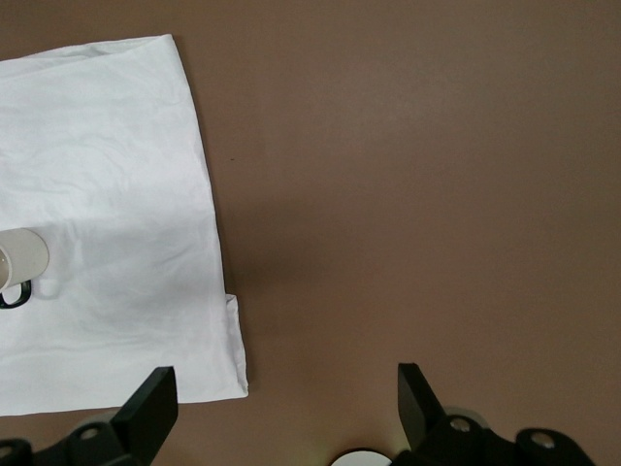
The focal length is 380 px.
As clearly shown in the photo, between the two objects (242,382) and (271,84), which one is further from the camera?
(242,382)

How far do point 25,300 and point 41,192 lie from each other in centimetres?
17.7

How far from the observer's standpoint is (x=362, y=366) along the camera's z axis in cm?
65.5

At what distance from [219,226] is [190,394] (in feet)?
1.00

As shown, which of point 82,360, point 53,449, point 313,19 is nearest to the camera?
point 53,449

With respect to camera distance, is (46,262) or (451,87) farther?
(46,262)

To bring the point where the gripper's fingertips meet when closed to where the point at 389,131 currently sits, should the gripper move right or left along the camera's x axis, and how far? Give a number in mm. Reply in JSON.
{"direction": "right", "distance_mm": 127}

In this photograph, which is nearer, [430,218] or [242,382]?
[430,218]

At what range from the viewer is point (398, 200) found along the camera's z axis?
0.59 meters

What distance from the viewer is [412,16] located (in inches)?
20.89

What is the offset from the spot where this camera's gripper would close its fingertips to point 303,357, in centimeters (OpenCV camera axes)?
(-0.6, 15.6, 49.3)

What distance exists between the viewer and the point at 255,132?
22.69 inches

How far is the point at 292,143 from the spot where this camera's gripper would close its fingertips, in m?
0.46

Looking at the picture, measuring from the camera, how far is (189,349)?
638 millimetres

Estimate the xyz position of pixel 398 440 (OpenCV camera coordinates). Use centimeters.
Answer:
(15.7, 37.8, 68.5)

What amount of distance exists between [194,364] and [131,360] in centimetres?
11.1

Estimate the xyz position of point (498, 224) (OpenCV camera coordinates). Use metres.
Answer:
(0.293, -0.016, 0.590)

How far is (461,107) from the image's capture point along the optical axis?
554mm

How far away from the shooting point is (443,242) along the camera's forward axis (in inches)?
23.62

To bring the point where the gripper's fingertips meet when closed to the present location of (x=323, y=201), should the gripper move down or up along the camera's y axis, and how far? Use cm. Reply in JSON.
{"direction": "up", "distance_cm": 11.2}

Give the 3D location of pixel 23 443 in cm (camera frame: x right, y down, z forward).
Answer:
(-7.8, 5.6, 10.1)

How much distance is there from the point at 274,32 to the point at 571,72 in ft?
1.42

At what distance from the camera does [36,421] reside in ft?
2.27

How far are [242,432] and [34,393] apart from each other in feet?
1.23

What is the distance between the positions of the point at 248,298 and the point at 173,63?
38.3cm

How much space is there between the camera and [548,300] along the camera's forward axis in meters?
0.61

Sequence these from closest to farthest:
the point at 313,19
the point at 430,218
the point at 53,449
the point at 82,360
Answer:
the point at 53,449, the point at 313,19, the point at 430,218, the point at 82,360
